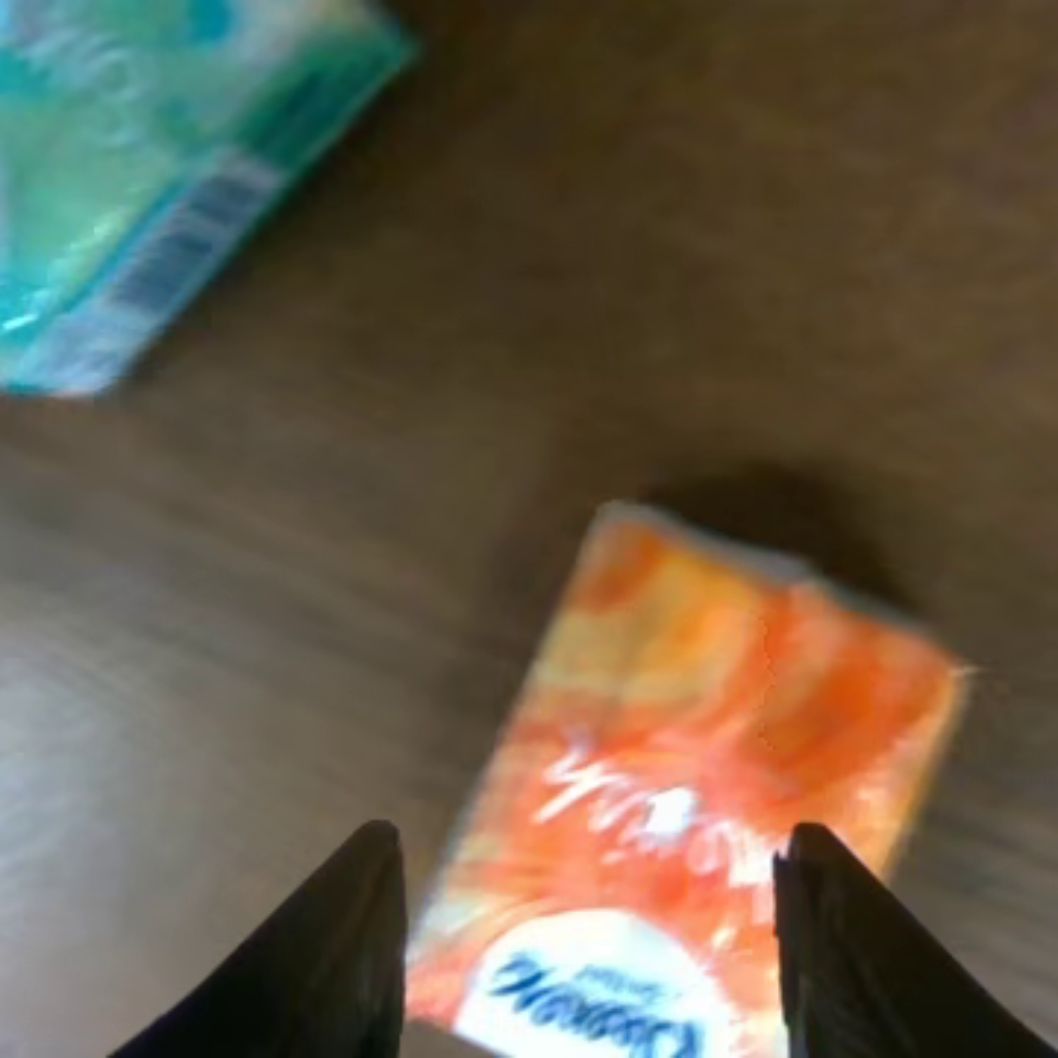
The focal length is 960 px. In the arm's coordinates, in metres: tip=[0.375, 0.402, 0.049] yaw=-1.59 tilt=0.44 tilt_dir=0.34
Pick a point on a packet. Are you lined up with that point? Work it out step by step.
Packet: pixel (54, 145)
Spot straight below the gripper: (615, 792)
Error right in the image ≈ -0.080 m
Error up in the image ≈ 0.087 m
Image right, in the arm's axes = (cos(yaw), sin(yaw)) = (cos(-1.59), sin(-1.59)) = (-0.019, -1.000)
Image up, in the arm's axes = (-sin(yaw), cos(yaw)) = (1.000, -0.019)
Move = error right · image right + error up · image up = -0.080 · (-0.019, -1.000) + 0.087 · (1.000, -0.019) = (0.089, 0.078) m
New position = tip + move = (0.375, 0.402) + (0.089, 0.078) = (0.464, 0.480) m
Distance to move = √(0.089² + 0.078²) = 0.118 m
Lined up (within 0.02 m)? 0.118 ≥ 0.02, so no
